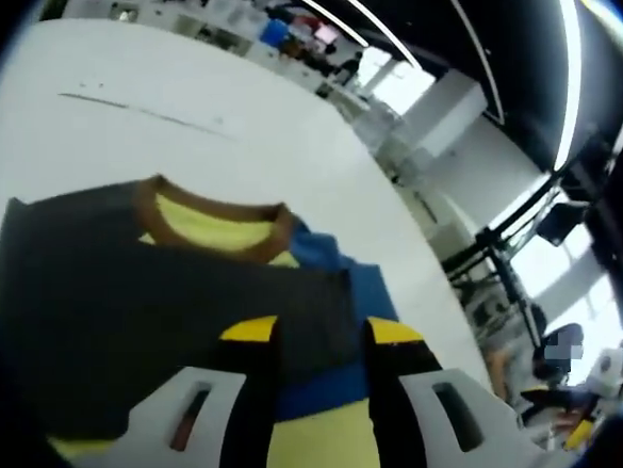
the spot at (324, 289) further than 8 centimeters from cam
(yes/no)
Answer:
Yes
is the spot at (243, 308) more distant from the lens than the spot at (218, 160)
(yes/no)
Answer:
No
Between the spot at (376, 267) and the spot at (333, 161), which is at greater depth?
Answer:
spot at (333, 161)
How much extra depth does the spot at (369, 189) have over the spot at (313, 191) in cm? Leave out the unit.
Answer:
15.0
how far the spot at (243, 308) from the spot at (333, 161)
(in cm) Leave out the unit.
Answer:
36.0
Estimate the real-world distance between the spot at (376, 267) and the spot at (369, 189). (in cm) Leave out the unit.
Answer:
23.7
